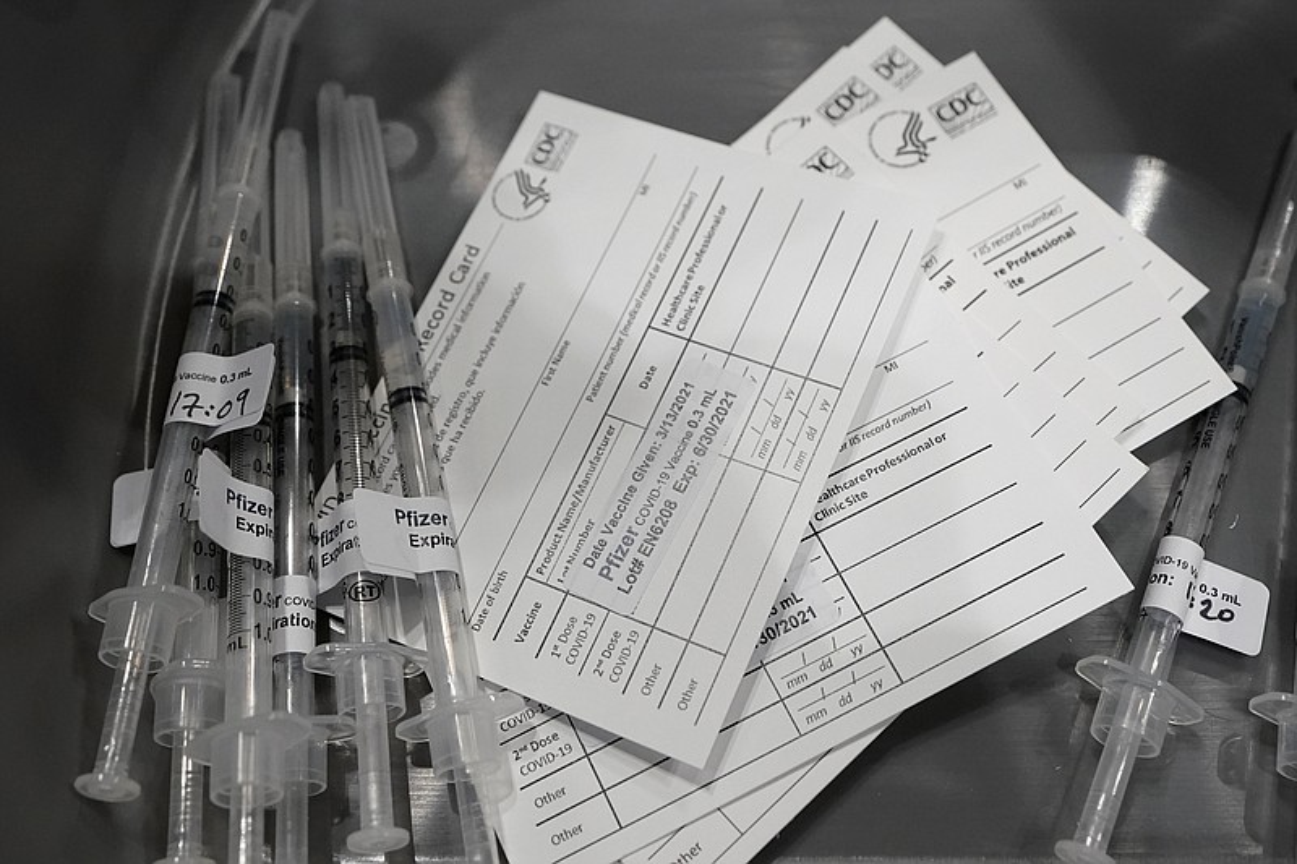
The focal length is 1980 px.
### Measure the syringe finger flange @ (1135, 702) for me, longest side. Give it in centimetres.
2 cm

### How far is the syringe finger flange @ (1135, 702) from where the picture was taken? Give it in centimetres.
32 cm

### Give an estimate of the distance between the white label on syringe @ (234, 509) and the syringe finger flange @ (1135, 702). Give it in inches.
6 in

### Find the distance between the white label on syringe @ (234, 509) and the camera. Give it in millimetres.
321 mm

